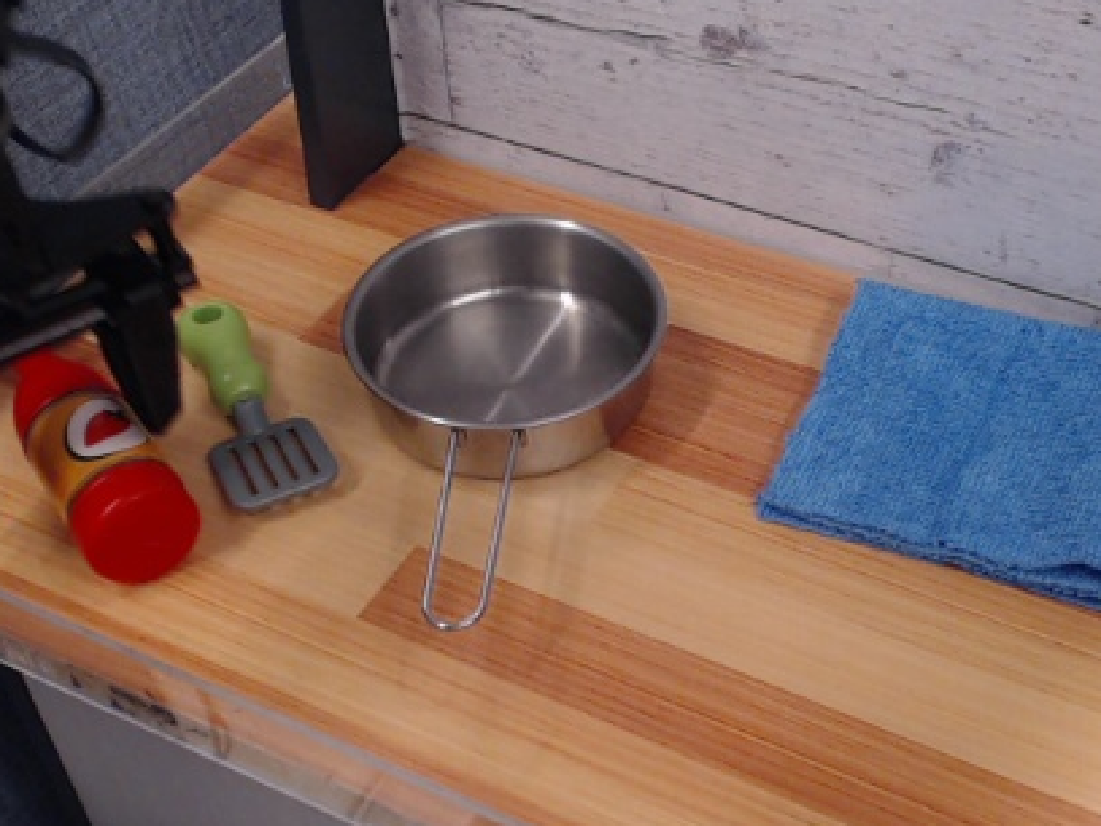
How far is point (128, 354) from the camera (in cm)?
45.8
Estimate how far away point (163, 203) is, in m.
0.439
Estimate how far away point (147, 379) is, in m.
0.458
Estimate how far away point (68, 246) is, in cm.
42.8
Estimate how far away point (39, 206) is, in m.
0.440
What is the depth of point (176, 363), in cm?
46.2
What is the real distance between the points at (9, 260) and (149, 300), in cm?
4.0
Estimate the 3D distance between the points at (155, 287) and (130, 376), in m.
0.042
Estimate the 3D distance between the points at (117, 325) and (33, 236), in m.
0.042
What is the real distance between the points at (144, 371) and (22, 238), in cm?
5.6
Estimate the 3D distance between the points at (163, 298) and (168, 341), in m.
0.014
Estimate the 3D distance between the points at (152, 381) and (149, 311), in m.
0.024
